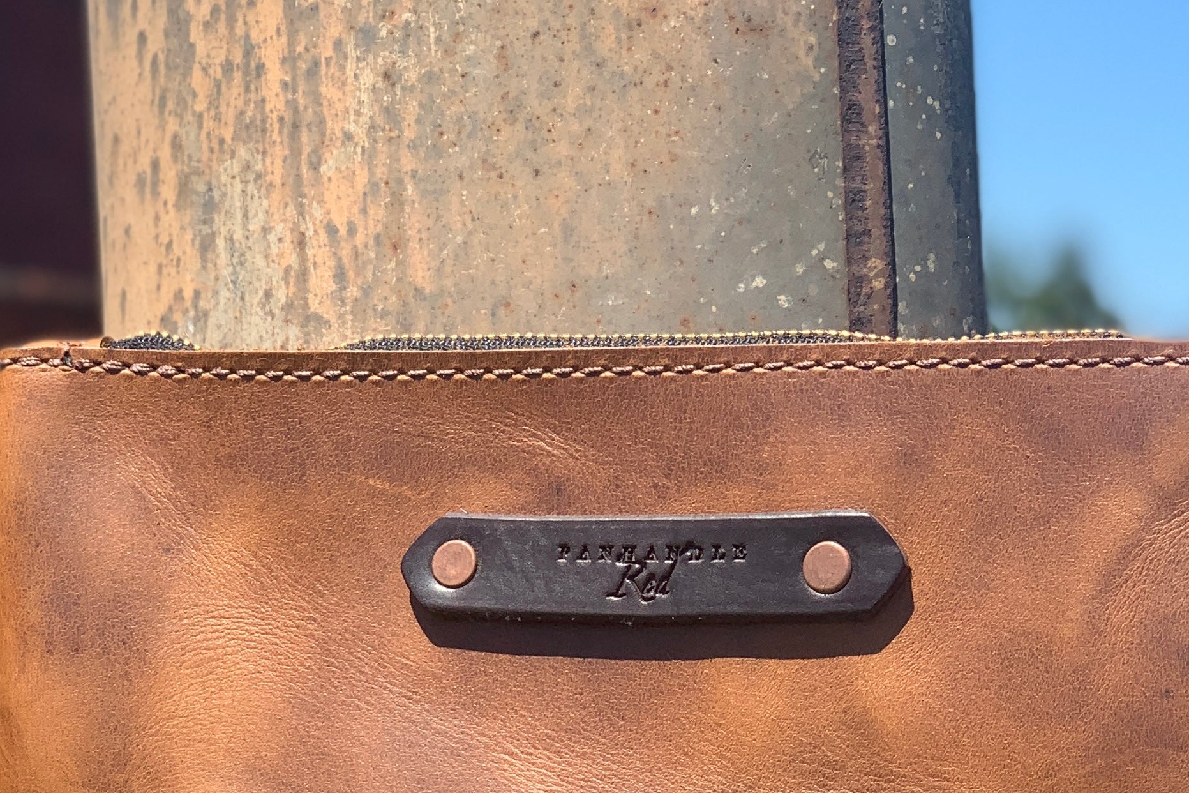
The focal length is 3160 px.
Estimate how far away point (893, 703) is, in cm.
55.9
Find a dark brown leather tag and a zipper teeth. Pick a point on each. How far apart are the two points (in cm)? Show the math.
Dark brown leather tag: pixel (655, 566), depth ≈ 56.7 cm
Zipper teeth: pixel (667, 340), depth ≈ 56.7 cm
Gap in the image plane ≈ 4.1 cm
Depth gap = 56.7 − 56.7 = 0.0 cm
Straight-line distance = √(gap in the image plane² + depth gap²) = √(4.1² + 0.0²) = 4.1 cm
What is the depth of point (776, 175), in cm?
63.1
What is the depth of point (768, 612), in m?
0.561
